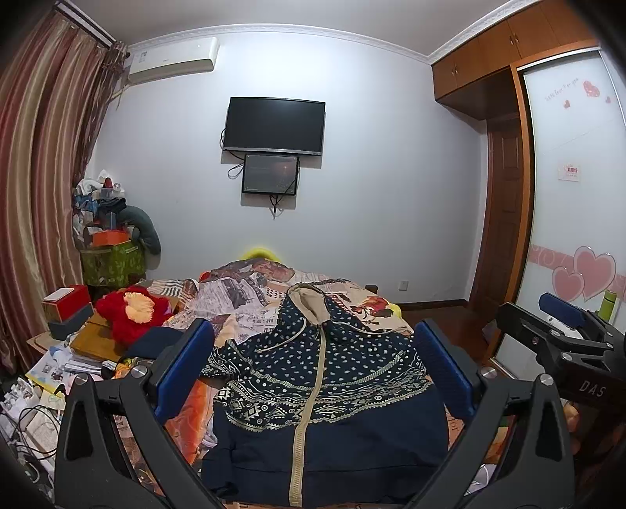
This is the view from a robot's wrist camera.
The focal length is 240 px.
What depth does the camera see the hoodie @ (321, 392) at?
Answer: 1.3 ft
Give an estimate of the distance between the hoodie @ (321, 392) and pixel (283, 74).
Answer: 6.7 ft
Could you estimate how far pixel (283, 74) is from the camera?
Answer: 5.0 ft
